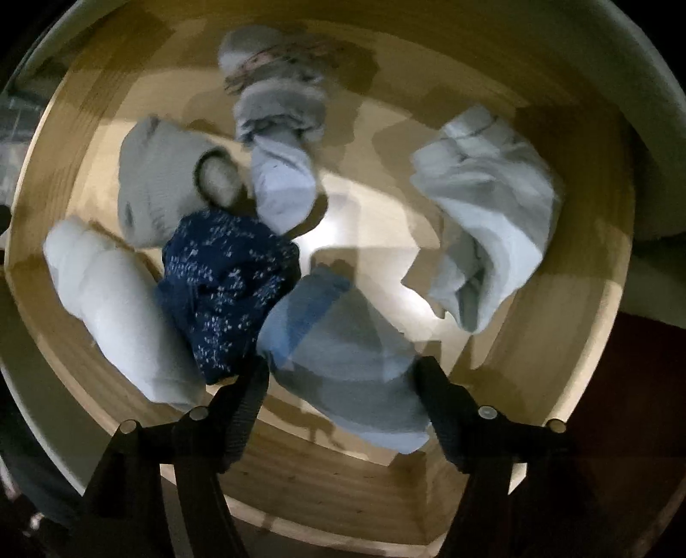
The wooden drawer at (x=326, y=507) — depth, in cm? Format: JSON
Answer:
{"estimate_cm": 9.3}
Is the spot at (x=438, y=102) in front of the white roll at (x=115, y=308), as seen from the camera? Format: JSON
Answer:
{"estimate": false}
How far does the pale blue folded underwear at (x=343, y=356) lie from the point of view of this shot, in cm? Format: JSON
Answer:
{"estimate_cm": 9.3}
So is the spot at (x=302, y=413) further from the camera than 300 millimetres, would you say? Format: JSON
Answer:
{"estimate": false}
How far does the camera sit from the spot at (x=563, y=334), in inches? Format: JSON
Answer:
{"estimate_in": 3.4}
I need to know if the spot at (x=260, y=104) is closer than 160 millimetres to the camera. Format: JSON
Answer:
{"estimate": true}
